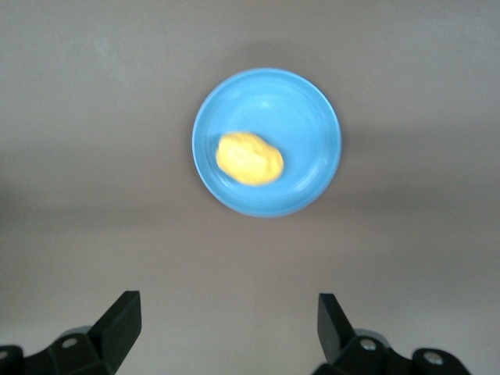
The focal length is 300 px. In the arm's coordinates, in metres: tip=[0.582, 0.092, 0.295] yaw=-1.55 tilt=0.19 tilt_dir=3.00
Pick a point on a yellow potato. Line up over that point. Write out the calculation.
Yellow potato: at (251, 160)
Going straight down, the gripper lands at: (247, 179)
Offset right in the image ≈ 0.006 m
Offset up in the image ≈ 0.026 m
Image right, in the arm's axes = (cos(yaw), sin(yaw)) = (cos(-1.55), sin(-1.55)) = (0.021, -1.000)
Image up, in the arm's axes = (-sin(yaw), cos(yaw)) = (1.000, 0.021)
Move = offset right * image right + offset up * image up = 0.006 * (0.021, -1.000) + 0.026 * (1.000, 0.021) = (0.026, -0.005) m
Goal = tip + move = (0.582, 0.092) + (0.026, -0.005) = (0.608, 0.087) m
Length of the move = sqrt(0.026^2 + (-0.005)^2) = 0.026 m
Lined up before moving (within 0.02 m)? 0.026 >= 0.02, so no
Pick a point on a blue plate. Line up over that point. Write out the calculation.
Blue plate: at (269, 103)
Going straight down, the gripper lands at: (247, 179)
Offset right in the image ≈ 0.030 m
Offset up in the image ≈ 0.094 m
Image right, in the arm's axes = (cos(yaw), sin(yaw)) = (cos(-1.55), sin(-1.55)) = (0.021, -1.000)
Image up, in the arm's axes = (-sin(yaw), cos(yaw)) = (1.000, 0.021)
Move = offset right * image right + offset up * image up = 0.030 * (0.021, -1.000) + 0.094 * (1.000, 0.021) = (0.095, -0.028) m
Goal = tip + move = (0.582, 0.092) + (0.095, -0.028) = (0.677, 0.064) m
Length of the move = sqrt(0.095^2 + (-0.028)^2) = 0.099 m
Lined up before moving (within 0.02 m)? 0.099 >= 0.02, so no
